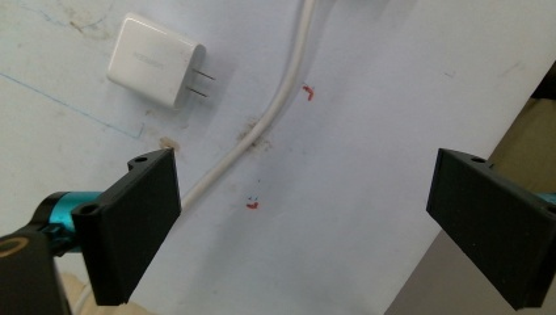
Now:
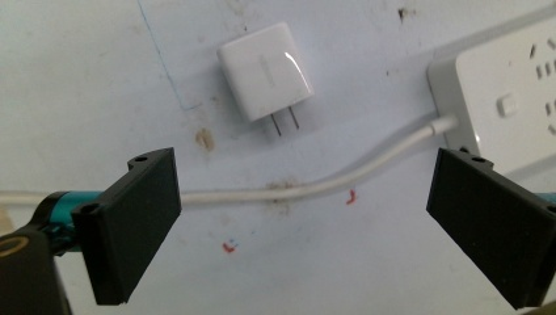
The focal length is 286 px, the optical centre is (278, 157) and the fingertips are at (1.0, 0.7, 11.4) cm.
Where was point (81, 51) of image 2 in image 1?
[47, 158]
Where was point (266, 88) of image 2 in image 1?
[160, 73]
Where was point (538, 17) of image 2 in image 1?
out of view
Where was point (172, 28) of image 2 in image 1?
[78, 90]
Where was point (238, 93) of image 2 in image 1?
[147, 95]
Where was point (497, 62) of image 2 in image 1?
out of view
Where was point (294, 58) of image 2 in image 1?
[157, 32]
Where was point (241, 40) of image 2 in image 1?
[114, 55]
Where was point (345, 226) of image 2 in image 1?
[324, 117]
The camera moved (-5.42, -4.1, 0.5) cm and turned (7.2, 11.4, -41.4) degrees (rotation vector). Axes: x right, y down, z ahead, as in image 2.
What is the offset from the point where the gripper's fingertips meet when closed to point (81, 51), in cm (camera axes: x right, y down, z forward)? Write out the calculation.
In image 1: (47, 158)
Lens distortion: small
Corrected for the turn = (47, 158) rotated by (-7.2, -11.4, 41.4) degrees = (7, -6)
Shift in x = 7 − 81 = -74 px
Pixels from centre = 7 − 278 = -271 px
Depth = (focal length × move right − pixels from centre × move ahead) / shift = (286 × (-5.42) − (-271) × 0.5) / (-74) = (-1550.12 − (-135.5)) / (-74) = -1414.62 / (-74) = 19.1 cm
Right of the camera ≈ -13.3 cm
Down from the camera ≈ -7.2 cm
From the fingertips = (right, down, depth) − fingertips = (-13.3, -7.2, 19.1) − (1.0, 0.7, 11.4) = (-14.3, -7.9, 7.7) cm
If I closed now, would that point be between the fingertips? no
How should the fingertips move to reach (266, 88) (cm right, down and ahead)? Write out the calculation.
In image 1: (160, 73)
Lens distortion: small
Corrected for the turn = (160, 73) rotated by (-7.2, -11.4, 41.4) degrees = (179, 25)
Shift in x = 179 − 266 = -87 px
Pixels from centre = 179 − 278 = -99 px
Depth = (focal length × move right − pixels from centre × move ahead) / shift = (286 × (-5.42) − (-99) × 0.5) / (-87) = (-1550.12 − (-49.5)) / (-87) = -1500.62 / (-87) = 17.2 cm
Right of the camera = (x − centre x) × depth / focal length = (266 − 278) × 17.2 / 286 = -0.7 cm
Down from the camera = (y − centre y) × depth / focal length = (88 − 157) × 17.2 / 286 = -4.1 cm
From the fingertips = (right, down, depth) − fingertips = (-0.7, -4.1, 17.2) − (1.0, 0.7, 11.4) = (-1.7, -4.8, 5.8) cm
If I closed now, would that point be between the fingertips? no
